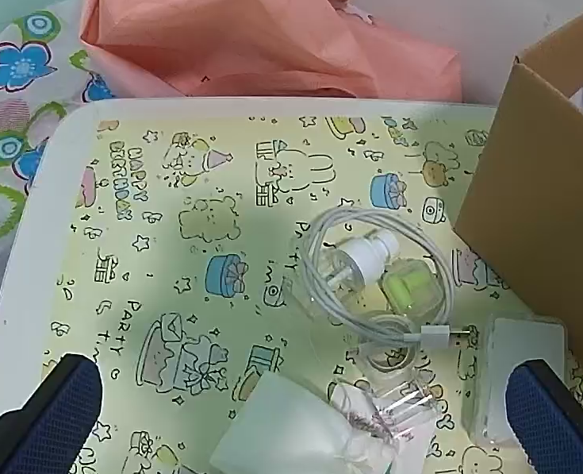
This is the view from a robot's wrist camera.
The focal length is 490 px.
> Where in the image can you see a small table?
(170, 156)
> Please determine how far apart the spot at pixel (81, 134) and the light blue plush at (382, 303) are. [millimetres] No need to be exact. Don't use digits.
No light blue plush visible
